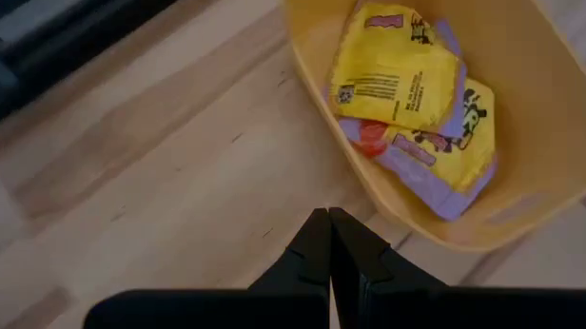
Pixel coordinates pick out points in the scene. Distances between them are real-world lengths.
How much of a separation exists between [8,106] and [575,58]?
0.288m

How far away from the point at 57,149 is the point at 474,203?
0.235m

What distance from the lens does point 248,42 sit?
0.628ft

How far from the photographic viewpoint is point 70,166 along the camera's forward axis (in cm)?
17.1

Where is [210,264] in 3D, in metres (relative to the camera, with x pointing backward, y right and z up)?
(-0.165, -0.044, -0.054)

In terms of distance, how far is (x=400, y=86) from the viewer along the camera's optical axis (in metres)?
0.167

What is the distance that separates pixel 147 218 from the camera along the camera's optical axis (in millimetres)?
168

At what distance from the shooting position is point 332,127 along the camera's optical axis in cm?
17.7

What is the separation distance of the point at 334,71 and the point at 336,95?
1.7 centimetres

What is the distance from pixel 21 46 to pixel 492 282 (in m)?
0.289

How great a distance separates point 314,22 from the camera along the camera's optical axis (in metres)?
0.193

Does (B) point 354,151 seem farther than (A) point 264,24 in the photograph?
No

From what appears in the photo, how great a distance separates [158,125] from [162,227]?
5.9 cm

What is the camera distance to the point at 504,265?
173 millimetres

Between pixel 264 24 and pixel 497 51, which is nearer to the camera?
pixel 497 51

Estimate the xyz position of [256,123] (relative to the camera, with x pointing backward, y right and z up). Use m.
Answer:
(-0.182, -0.021, 0.024)

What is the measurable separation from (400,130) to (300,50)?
0.256 ft

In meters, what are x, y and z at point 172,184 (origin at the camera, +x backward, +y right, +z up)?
(-0.172, -0.067, -0.011)

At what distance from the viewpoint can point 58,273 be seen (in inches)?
6.32

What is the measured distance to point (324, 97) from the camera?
0.598 feet

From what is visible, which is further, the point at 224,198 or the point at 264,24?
the point at 264,24
